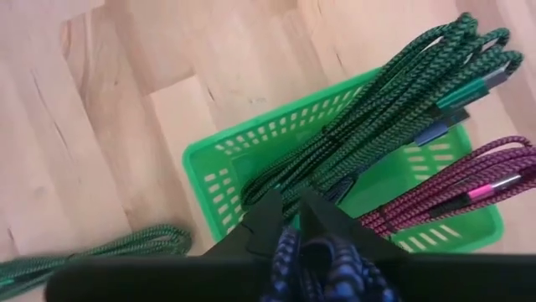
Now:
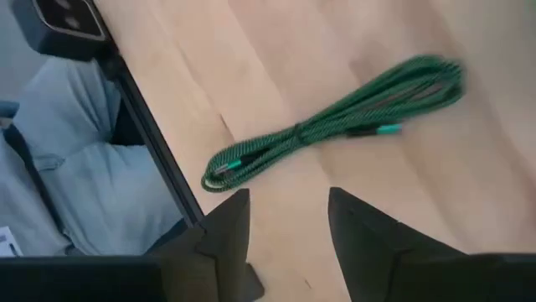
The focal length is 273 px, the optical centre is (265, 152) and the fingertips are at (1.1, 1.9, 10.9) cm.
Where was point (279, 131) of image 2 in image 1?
[59, 257]
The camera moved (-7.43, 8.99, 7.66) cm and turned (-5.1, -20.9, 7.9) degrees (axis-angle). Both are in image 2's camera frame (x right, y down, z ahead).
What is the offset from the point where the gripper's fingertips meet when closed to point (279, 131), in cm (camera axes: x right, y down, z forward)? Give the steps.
In image 1: (59, 257)
Lens distortion: small
With the camera's turn undone = (59, 257) rotated by (5.1, 20.9, -7.9) degrees = (200, 231)
Disparity in y = 231 − 131 = 100 px
Pixels from centre = 231 − 152 = 79 px
Depth = (focal length × move down − pixels from centre × move ahead) / disparity = (273 × 8.99 − 79 × 7.66) / 100 = (2454.27 − 605.14) / 100 = 1849.13 / 100 = 18.5 cm
Right of the camera = (x − centre x) × depth / focal length = (279 − 265) × 18.5 / 273 = 0.9 cm
Down from the camera = (y − centre y) × depth / focal length = (131 − 152) × 18.5 / 273 = -1.4 cm
From the fingertips = (right, down, depth) − fingertips = (0.9, -1.4, 18.5) − (1.1, 1.9, 10.9) = (-0.2, -3.3, 7.6) cm
Would closing now pinch that exact spot? no
